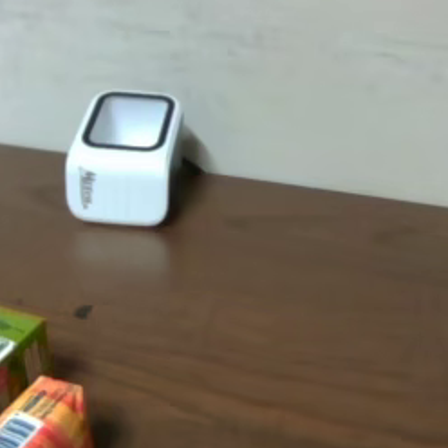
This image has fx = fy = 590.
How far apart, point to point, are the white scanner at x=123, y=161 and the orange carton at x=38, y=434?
292 millimetres.
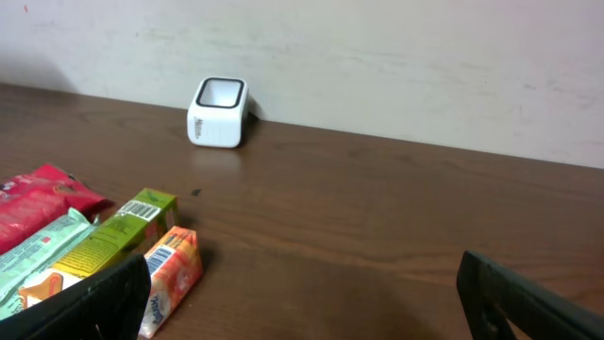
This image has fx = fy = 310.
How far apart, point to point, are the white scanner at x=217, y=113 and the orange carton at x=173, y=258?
293 millimetres.
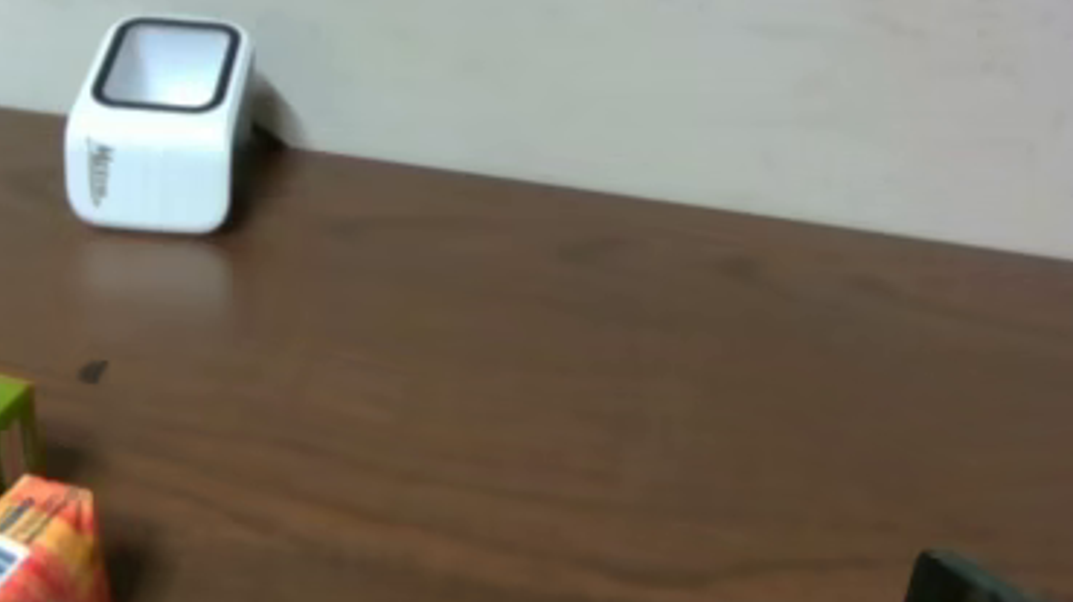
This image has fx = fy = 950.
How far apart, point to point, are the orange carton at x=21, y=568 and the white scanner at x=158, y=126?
293 millimetres.
